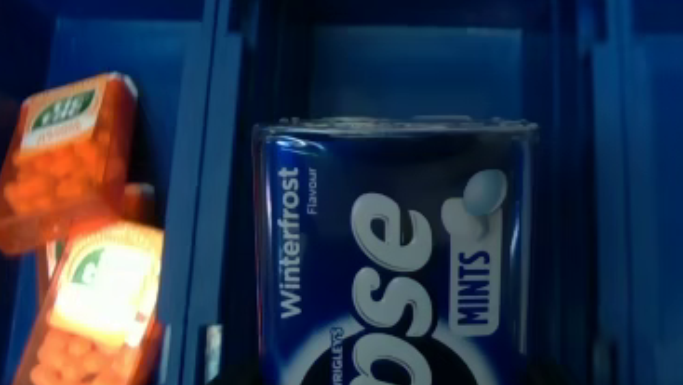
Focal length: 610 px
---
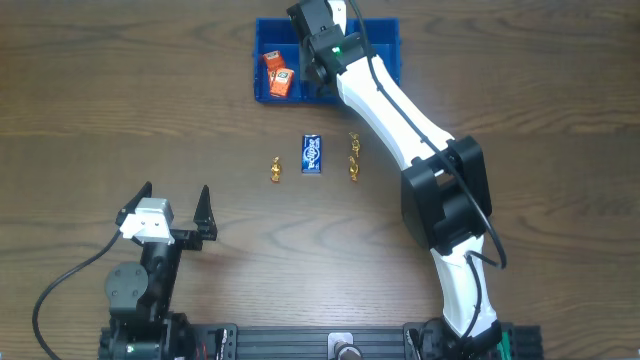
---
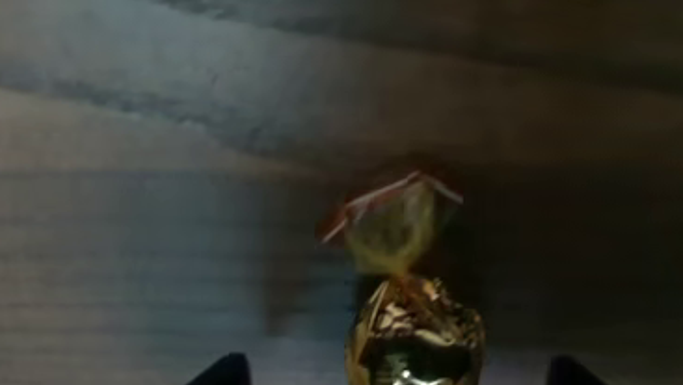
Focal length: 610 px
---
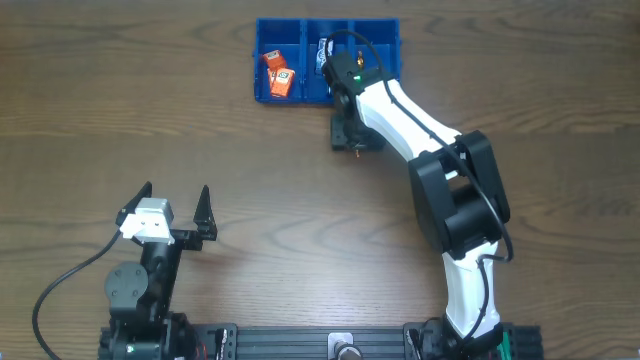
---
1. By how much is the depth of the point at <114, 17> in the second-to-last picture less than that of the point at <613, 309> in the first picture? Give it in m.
0.038
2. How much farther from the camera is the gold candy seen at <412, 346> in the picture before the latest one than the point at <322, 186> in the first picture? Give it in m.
0.021
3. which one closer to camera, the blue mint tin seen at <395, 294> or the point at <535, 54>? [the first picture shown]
blue mint tin seen at <395, 294>
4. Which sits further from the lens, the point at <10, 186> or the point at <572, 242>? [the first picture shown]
point at <10, 186>
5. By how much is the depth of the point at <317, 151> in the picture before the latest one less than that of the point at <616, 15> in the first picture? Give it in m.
0.044
